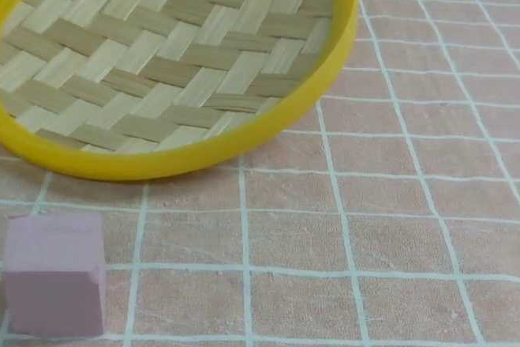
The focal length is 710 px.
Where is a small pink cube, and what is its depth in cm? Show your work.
Pixel: (55, 273)
Edge pixels: (54, 214), (54, 337)
Apparent size = 337 − 214 = 123 px
Real size ≈ 4.8 cm
Depth = focal length × real size / apparent size = 710 × 4.8 / 123 = 27.7 cm
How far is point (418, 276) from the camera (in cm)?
32.2
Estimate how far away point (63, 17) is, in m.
0.436
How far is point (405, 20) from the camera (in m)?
0.526
